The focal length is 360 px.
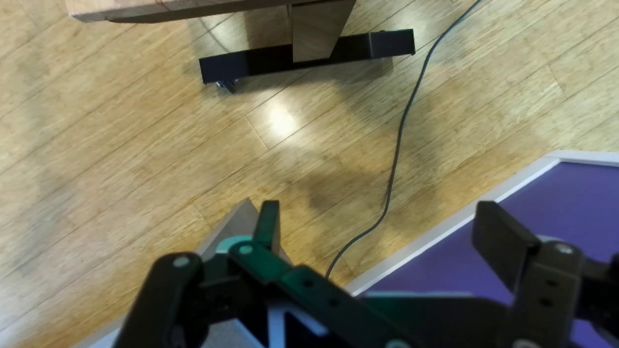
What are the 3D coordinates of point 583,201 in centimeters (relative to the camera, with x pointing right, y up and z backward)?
(56.2, -5.7, -74.0)

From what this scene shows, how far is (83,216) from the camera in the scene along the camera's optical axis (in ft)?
2.780

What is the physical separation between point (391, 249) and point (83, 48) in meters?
0.856

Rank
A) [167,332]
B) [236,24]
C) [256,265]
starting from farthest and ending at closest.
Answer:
[236,24], [256,265], [167,332]

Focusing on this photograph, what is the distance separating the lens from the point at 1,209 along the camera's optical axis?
0.840 meters

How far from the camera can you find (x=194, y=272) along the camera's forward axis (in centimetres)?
10.3

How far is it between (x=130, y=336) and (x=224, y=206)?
2.650 ft

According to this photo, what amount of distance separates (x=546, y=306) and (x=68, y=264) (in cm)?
102.4

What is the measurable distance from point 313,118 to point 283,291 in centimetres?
79.5

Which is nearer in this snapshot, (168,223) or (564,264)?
(564,264)

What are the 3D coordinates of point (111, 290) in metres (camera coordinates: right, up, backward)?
(-0.484, -0.285, -0.885)

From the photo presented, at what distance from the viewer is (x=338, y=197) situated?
0.899 m

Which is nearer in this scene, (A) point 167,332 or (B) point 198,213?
(A) point 167,332

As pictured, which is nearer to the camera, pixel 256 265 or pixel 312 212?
pixel 256 265

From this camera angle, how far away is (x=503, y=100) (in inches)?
34.81

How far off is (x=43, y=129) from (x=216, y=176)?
39.4cm

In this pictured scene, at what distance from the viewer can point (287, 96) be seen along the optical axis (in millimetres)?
855

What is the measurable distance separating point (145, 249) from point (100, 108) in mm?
343

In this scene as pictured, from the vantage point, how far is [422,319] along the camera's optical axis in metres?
0.088

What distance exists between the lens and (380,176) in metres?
0.895

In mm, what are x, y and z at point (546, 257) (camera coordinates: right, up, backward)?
(73, -26, -111)

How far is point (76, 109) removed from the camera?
80.8 cm

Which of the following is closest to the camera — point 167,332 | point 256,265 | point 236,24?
point 167,332
